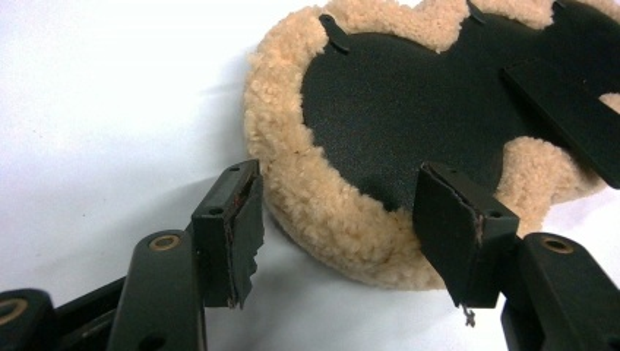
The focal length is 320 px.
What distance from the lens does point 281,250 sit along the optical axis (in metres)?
0.116

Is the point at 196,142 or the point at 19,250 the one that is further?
the point at 196,142

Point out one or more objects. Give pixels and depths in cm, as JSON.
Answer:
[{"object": "black strap", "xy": [563, 110], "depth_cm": 14.5}]

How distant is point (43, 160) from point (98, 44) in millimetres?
56

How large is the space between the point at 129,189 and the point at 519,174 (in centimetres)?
14.7

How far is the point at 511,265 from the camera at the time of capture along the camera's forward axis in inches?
2.72

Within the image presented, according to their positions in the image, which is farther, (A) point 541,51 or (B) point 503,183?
(A) point 541,51

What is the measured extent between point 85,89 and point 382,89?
11.5cm

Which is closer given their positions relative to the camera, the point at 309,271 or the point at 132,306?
the point at 132,306

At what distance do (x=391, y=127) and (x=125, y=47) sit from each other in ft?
0.386

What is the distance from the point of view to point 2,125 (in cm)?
11.0

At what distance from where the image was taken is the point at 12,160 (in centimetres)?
10.6

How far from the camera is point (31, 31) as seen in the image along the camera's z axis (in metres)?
0.128

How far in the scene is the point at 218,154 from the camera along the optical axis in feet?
0.414

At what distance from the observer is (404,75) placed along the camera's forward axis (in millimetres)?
129

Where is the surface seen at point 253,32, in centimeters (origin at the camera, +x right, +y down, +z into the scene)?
(-2.9, -7.2, 16.0)

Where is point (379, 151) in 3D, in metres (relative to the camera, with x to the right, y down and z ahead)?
(0.023, -0.008, 0.108)

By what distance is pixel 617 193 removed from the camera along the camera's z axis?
0.181 metres
